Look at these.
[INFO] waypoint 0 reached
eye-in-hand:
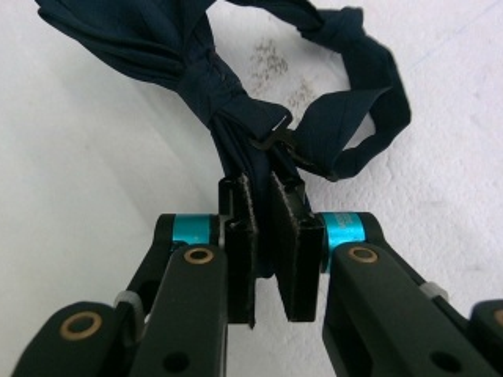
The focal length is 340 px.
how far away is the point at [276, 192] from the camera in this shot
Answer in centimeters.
The image puts the point at [276, 192] at a depth of 9 cm.
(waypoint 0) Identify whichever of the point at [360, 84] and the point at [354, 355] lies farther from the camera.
Of the point at [360, 84] and the point at [354, 355], the more distant from the viewpoint is the point at [360, 84].
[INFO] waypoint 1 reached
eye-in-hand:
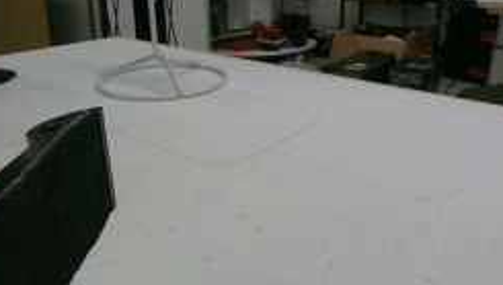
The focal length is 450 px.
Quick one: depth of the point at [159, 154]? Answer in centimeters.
The camera sees the point at [159, 154] at a depth of 32 cm.
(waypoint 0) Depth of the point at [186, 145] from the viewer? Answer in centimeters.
The point at [186, 145] lies at roughly 14 cm from the camera.
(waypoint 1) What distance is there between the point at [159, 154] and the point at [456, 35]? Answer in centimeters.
The direct distance between the point at [159, 154] and the point at [456, 35] works out to 271 cm.
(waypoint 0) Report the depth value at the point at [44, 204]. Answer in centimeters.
The camera sees the point at [44, 204] at a depth of 13 cm.
